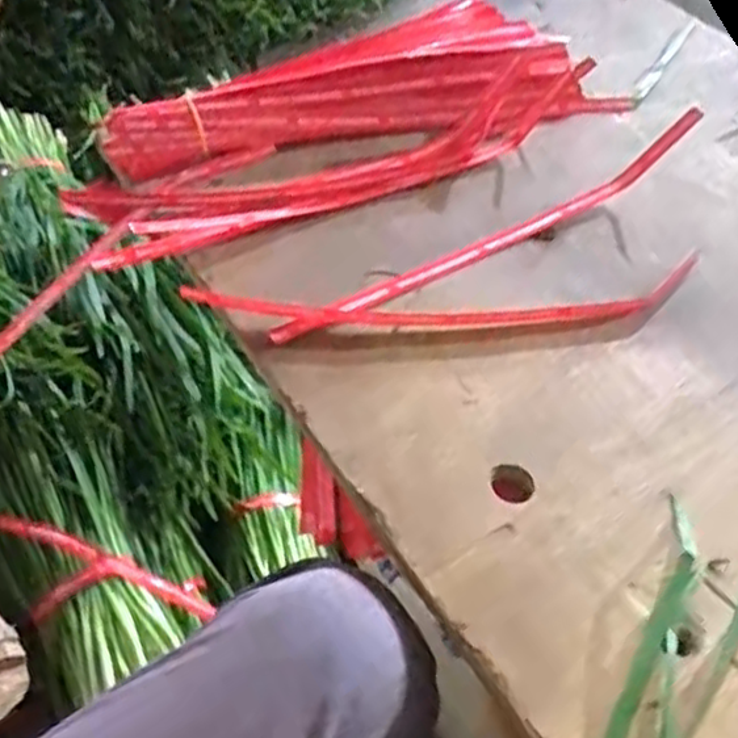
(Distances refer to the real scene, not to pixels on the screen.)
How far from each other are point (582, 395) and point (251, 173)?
9.75 inches

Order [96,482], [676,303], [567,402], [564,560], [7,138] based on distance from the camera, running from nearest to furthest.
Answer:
[564,560] < [567,402] < [676,303] < [96,482] < [7,138]

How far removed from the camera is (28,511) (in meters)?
0.662

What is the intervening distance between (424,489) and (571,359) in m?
0.120

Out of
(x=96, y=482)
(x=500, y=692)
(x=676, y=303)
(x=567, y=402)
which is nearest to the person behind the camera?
(x=500, y=692)

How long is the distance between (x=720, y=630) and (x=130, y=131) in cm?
42.8

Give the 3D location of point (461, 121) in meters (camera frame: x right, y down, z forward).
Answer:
(0.063, -0.169, 0.582)

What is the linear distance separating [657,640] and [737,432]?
0.132 metres

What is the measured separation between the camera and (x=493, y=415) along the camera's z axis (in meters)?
0.448

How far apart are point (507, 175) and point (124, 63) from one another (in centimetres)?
74.6

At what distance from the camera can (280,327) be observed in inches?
18.43

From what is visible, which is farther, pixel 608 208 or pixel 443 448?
pixel 608 208

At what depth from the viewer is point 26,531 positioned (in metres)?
0.634

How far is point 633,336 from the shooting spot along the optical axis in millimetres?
488

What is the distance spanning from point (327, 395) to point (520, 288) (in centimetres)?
13.7

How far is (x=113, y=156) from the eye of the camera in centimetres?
53.1

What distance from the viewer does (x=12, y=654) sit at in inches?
23.67

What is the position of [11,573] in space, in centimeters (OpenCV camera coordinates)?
(-29.3, 16.7, 69.1)

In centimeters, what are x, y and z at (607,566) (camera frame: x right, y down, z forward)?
(11.0, 9.1, 40.0)

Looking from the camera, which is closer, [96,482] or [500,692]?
[500,692]

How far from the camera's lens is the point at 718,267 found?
522 mm

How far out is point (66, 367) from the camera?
26.52 inches
